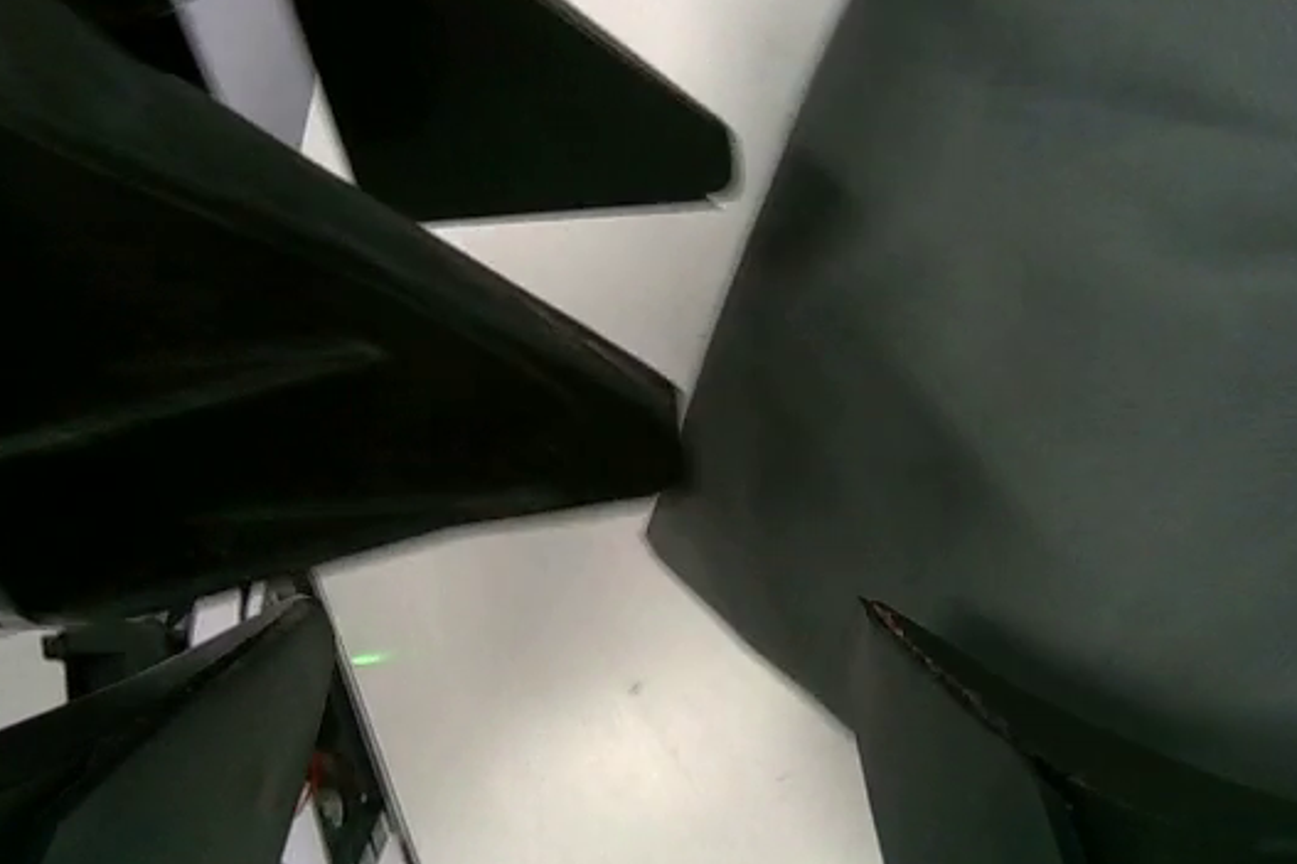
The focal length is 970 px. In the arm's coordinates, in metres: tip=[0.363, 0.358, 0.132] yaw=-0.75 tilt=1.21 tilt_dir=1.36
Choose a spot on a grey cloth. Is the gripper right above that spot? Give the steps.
Grey cloth: pixel (1057, 385)
Where the gripper would land: (587, 619)
Gap right in the picture: about 0.031 m
Gap up in the picture: about 0.041 m
Picture right, in the arm's axes = (cos(yaw), sin(yaw)) = (cos(-0.75), sin(-0.75)) = (0.732, -0.682)
Picture up, in the arm's axes = (-sin(yaw), cos(yaw)) = (0.682, 0.732)
Move = gap right * picture right + gap up * picture up = 0.031 * (0.732, -0.682) + 0.041 * (0.682, 0.732) = (0.051, 0.009) m
Goal = tip + move = (0.363, 0.358) + (0.051, 0.009) = (0.414, 0.367) m
Distance to move = sqrt(0.051^2 + 0.009^2) = 0.052 m
Lined up (within 0.02 m)? 0.052 >= 0.02, so no
